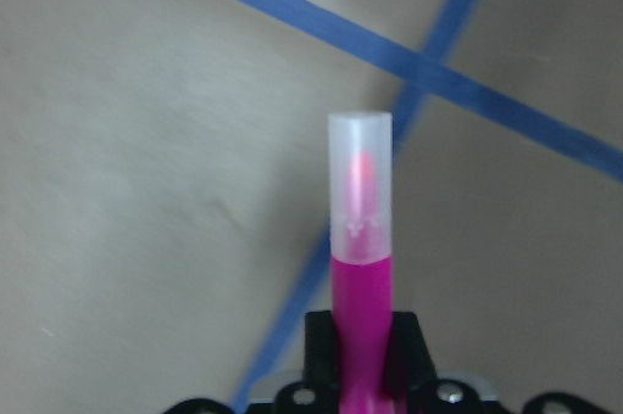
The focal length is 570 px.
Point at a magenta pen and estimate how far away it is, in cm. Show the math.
Location: (360, 135)
Edge pixels: (331, 273), (390, 273)
Span in pixels = 390 − 331 = 59 px
True span ≈ 1.5 cm
Depth = focal length × true span ÷ span in pixels = 570 × 1.5 ÷ 59 = 14.5 cm
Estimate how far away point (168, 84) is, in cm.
19.7
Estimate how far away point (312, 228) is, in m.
0.205
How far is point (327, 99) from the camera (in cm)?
19.7
